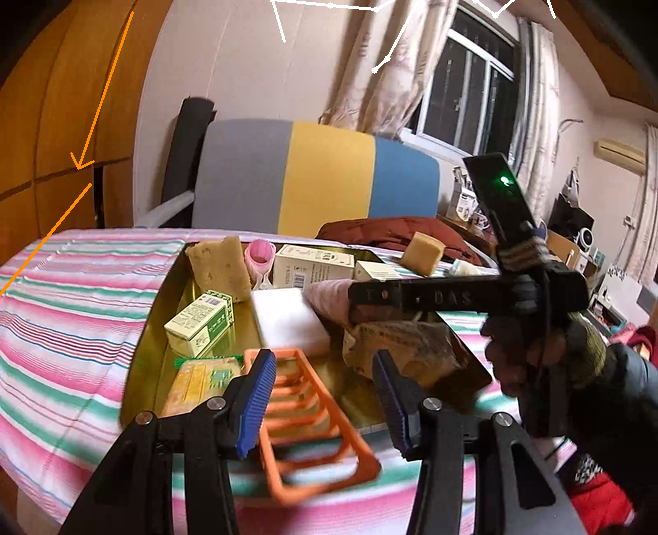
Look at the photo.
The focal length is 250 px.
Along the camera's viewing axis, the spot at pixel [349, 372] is 8.9 in out.
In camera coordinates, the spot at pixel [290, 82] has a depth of 38.3 in.
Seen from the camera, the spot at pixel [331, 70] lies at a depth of 38.1 in.
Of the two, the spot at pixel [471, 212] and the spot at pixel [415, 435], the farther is the spot at pixel [471, 212].
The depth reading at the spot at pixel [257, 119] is 35.5 in.
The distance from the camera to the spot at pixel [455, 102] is 47.1 in.
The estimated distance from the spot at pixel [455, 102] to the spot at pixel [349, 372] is 73.3 in.
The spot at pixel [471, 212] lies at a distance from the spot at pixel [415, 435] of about 65.8 in.
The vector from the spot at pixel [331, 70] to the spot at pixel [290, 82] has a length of 9.1 in.
